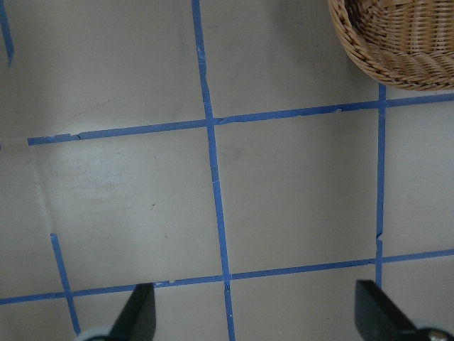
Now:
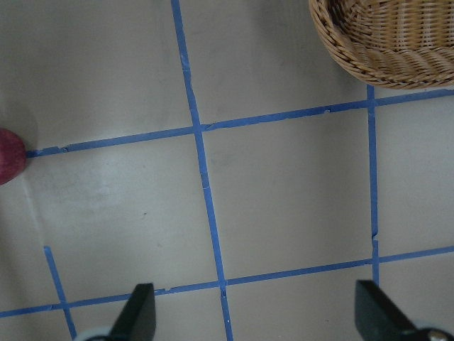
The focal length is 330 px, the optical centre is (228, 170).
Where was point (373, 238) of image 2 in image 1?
[377, 238]
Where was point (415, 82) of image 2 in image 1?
[428, 84]
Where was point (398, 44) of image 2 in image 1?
[411, 46]
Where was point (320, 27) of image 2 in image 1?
[338, 25]
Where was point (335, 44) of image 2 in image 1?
[352, 43]
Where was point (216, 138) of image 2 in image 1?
[227, 132]
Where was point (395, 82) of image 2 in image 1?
[408, 83]
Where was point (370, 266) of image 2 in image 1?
[374, 265]
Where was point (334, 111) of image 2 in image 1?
[345, 110]
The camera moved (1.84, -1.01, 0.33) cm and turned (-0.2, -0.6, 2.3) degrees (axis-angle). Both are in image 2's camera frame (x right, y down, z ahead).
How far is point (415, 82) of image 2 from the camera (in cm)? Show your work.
Match in image 1: (428, 84)
Lens distortion: small
Corrected for the turn = (428, 84) rotated by (0.2, 0.6, -2.3) degrees = (429, 74)
Disparity in x = 429 - 415 = 14 px
Pixels from centre = 429 - 228 = 201 px
Depth = (focal length × move right - pixels from centre × move ahead) / disparity = (330 × 1.84 - 201 × 0.33) / 14 = (607.2 - 66.33) / 14 = 540.87 / 14 = 38.6 cm
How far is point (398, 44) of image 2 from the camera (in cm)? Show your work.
Match in image 1: (411, 46)
Lens distortion: small
Corrected for the turn = (411, 46) rotated by (0.2, 0.6, -2.3) degrees = (411, 37)
Disparity in x = 411 - 398 = 13 px
Pixels from centre = 411 - 228 = 183 px
Depth = (focal length × move right - pixels from centre × move ahead) / disparity = (330 × 1.84 - 183 × 0.33) / 13 = (607.2 - 60.39) / 13 = 546.81 / 13 = 42.1 cm
